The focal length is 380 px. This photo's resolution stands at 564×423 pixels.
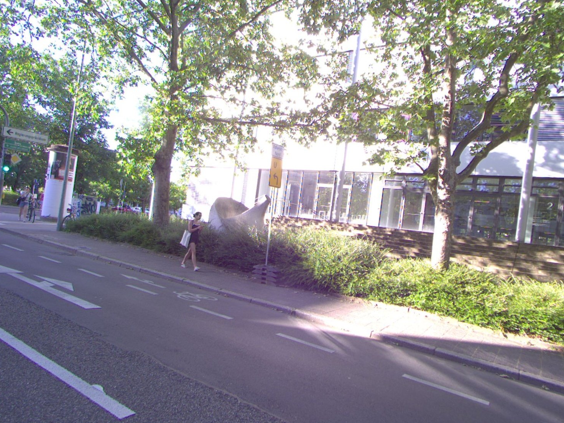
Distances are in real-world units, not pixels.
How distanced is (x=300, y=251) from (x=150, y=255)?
562 cm

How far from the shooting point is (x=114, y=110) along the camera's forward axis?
14363mm

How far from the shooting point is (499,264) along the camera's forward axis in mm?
13209

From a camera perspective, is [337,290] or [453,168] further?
[337,290]

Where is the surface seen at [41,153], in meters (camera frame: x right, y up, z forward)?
(-24.33, 5.63, 39.95)

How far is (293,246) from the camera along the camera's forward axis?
1035cm

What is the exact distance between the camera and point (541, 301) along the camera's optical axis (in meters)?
6.93

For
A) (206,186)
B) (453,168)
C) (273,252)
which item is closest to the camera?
(453,168)

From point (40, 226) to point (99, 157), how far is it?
28043mm

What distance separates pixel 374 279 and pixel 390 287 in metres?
0.41

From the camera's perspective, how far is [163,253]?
42.2ft

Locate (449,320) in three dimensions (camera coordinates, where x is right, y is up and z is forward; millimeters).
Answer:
(3415, -2124, 7456)

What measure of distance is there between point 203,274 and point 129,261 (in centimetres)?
246

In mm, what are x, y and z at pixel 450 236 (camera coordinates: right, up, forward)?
(3741, -526, 8211)

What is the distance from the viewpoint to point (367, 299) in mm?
8587

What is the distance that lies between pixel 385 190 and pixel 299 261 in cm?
1424

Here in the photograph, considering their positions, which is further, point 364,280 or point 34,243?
point 34,243

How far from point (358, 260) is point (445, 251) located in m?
2.20

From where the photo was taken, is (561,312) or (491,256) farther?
(491,256)

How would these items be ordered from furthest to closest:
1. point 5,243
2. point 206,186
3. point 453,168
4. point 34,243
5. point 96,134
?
point 96,134 > point 206,186 > point 34,243 > point 5,243 > point 453,168

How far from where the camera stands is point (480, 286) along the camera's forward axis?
7783 millimetres

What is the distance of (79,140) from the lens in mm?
42101

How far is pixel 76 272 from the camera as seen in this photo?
339 inches
